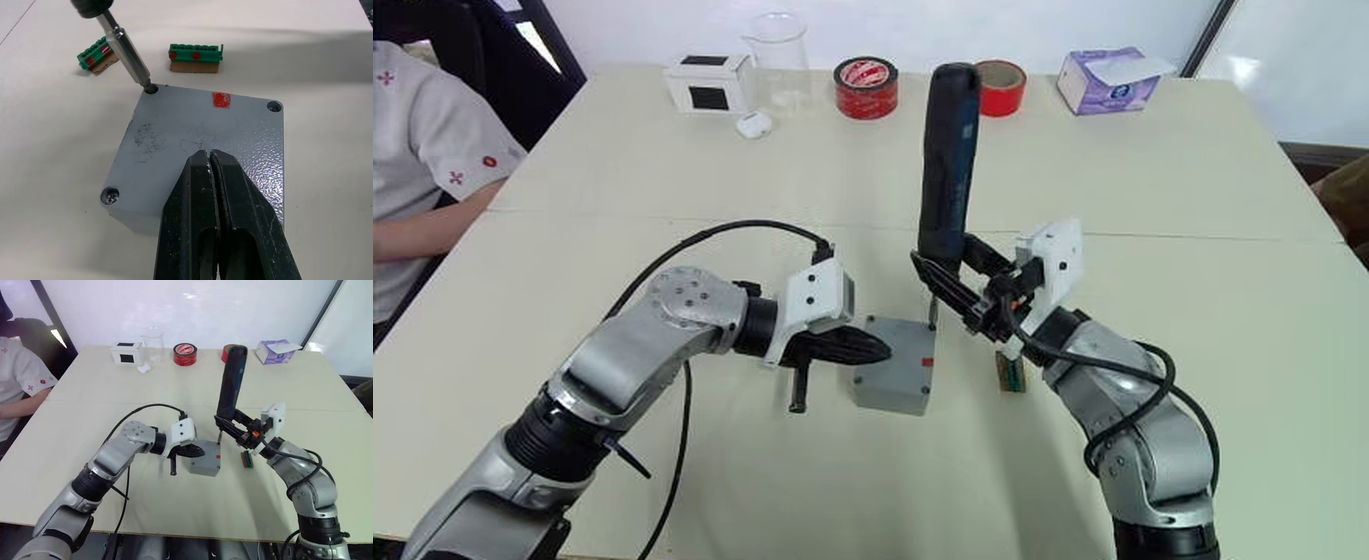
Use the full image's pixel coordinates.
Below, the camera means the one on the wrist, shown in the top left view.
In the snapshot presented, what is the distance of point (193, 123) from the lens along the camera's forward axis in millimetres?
110

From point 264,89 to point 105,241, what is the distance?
16.0 centimetres

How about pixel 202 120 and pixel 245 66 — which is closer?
pixel 202 120

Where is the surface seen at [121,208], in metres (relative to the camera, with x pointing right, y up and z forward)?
(-0.025, -0.027, 0.089)

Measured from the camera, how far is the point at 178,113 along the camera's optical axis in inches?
4.45

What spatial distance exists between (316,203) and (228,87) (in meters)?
0.109

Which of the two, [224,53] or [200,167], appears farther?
[224,53]

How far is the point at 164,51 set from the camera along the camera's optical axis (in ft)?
0.711

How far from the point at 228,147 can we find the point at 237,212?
0.046 m

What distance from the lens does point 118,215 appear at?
9.8 centimetres

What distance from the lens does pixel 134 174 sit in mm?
97

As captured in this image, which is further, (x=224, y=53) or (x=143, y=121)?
(x=224, y=53)

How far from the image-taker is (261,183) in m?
0.093

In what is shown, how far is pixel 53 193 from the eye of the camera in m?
0.143

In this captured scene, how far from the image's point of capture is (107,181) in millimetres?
95

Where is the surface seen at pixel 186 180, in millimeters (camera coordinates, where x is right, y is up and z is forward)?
(0, -14, 79)

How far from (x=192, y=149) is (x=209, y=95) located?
0.105 ft

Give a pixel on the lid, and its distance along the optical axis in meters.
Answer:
(181, 128), 0.109 meters
